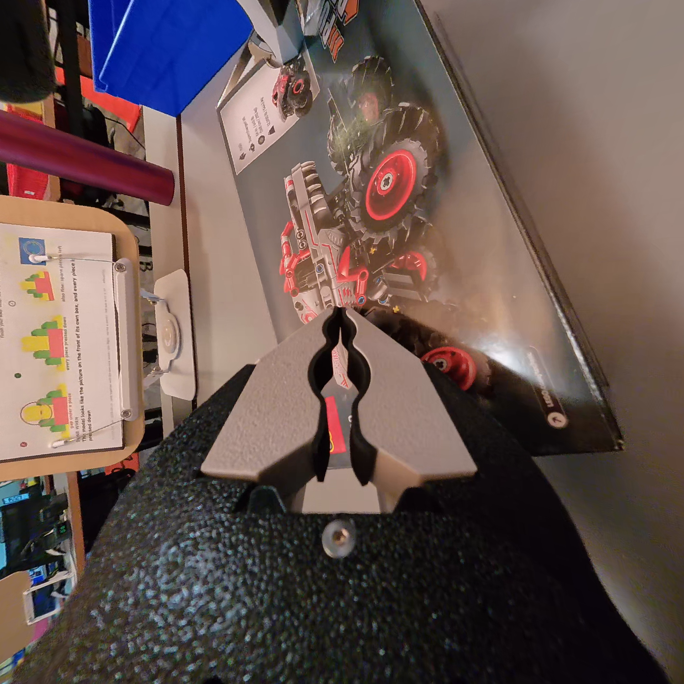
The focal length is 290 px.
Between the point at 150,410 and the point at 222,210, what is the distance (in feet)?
6.743

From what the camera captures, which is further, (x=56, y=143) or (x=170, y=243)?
(x=170, y=243)

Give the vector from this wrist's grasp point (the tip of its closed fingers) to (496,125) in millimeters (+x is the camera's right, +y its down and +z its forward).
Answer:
(94, -116, 21)

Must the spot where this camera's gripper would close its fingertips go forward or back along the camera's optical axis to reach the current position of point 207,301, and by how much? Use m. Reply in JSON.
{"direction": "forward", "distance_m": 0.284}

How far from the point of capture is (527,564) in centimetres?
4.7

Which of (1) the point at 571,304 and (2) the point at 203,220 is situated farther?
(2) the point at 203,220

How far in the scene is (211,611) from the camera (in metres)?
0.042

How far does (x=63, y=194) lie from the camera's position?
4.881ft

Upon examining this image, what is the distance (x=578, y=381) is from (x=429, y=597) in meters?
0.077

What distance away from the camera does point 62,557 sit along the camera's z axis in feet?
5.139

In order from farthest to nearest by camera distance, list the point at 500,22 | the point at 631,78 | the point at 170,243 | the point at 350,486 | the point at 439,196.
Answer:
the point at 170,243, the point at 350,486, the point at 500,22, the point at 631,78, the point at 439,196

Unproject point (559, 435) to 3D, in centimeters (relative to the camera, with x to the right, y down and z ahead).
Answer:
(6.9, 3.0, 9.1)

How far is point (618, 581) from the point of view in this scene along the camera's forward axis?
0.491ft

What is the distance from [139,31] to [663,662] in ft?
2.129

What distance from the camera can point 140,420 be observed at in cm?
40.3

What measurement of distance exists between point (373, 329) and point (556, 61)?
18.2 centimetres

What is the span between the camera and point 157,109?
445 millimetres

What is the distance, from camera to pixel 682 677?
0.137 meters

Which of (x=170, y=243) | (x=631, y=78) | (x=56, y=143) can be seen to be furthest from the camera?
(x=170, y=243)

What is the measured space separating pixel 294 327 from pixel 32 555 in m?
2.394

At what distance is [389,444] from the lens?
2.76 inches

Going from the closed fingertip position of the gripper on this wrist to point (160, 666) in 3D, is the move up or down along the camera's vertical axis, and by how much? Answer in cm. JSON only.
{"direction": "down", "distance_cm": 5.7}

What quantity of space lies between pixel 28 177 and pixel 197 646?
2.026 meters

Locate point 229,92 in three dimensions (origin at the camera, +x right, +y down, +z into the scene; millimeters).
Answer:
(-78, -173, 199)

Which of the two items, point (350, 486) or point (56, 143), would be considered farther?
point (56, 143)

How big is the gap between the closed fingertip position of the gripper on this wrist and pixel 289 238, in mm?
60

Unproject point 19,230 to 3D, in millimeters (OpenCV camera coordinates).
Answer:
(-381, -132, 339)
